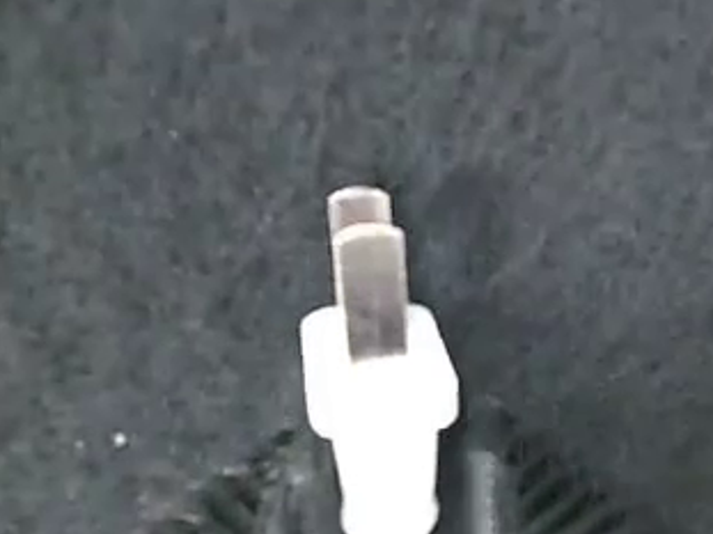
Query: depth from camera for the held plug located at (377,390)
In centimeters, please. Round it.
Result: Close to 10 centimeters.
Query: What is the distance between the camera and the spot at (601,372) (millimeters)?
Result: Estimated at 118 millimeters.
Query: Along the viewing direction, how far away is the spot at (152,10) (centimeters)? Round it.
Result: Approximately 11 centimeters.
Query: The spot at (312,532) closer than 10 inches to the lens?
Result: yes
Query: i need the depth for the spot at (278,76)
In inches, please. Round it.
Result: Maybe 4 inches.
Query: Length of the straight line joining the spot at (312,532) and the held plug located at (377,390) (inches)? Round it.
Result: Around 1 inch, point to point.
